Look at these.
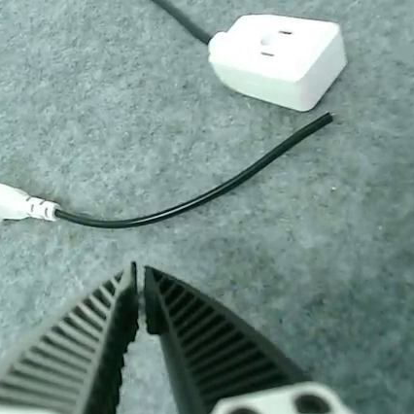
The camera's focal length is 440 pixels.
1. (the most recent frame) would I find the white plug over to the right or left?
right
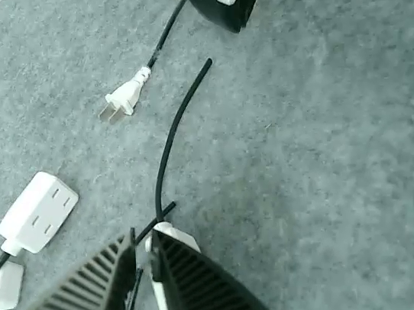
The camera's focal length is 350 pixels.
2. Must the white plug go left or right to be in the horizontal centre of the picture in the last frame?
right
